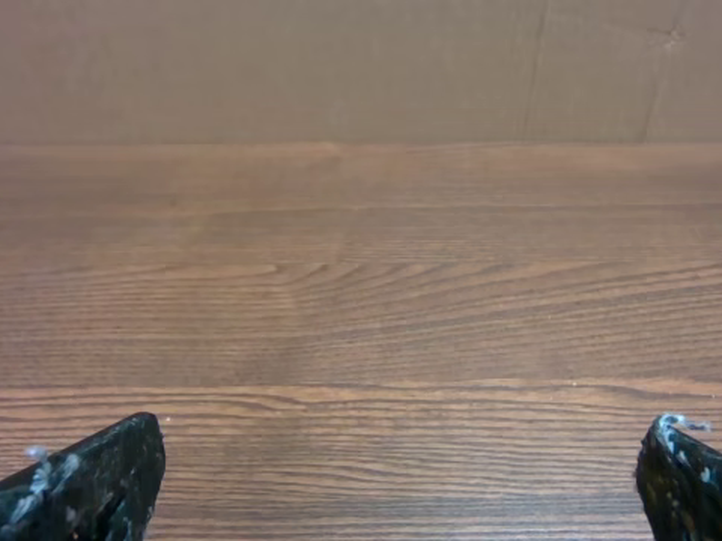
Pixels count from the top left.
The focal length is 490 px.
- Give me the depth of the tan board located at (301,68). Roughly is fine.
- Roughly 55 cm from the viewpoint.
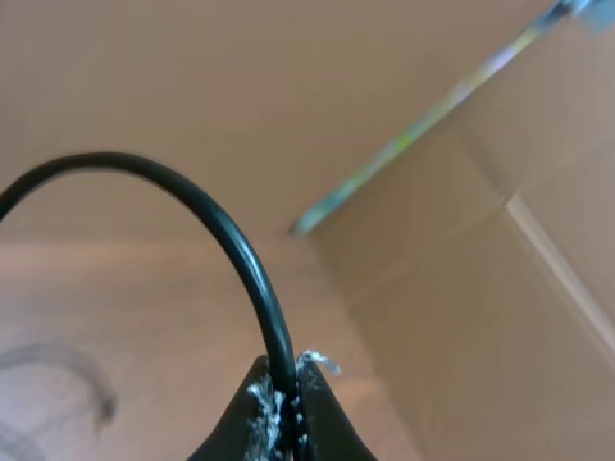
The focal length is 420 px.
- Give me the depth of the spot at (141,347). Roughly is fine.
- Roughly 63 cm from the viewpoint.
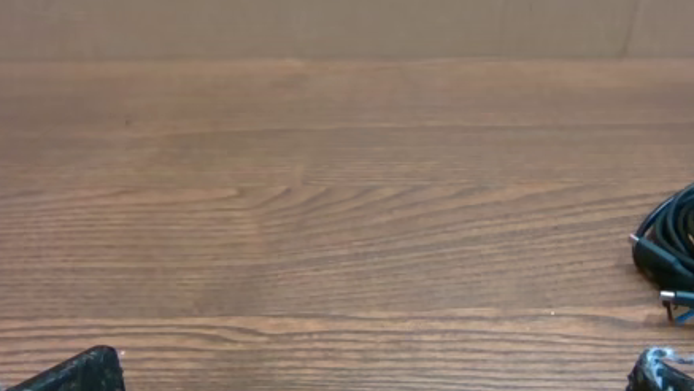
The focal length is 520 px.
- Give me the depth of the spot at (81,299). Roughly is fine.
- Roughly 30 cm from the viewpoint.
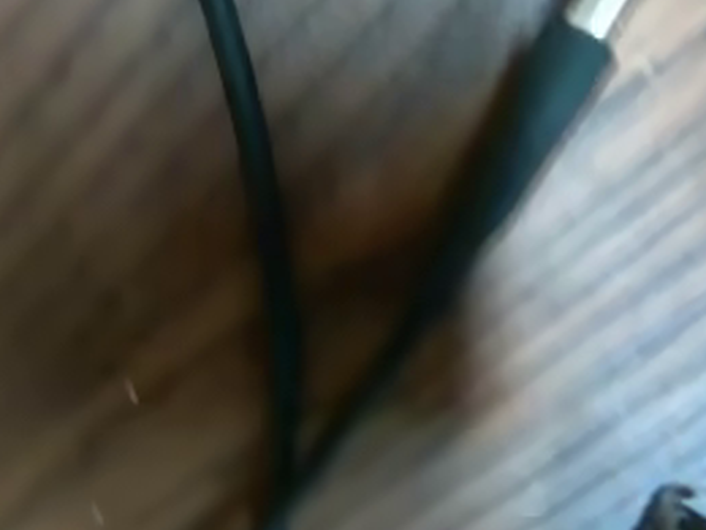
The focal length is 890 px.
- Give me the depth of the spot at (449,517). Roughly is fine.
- Roughly 13 cm from the viewpoint.
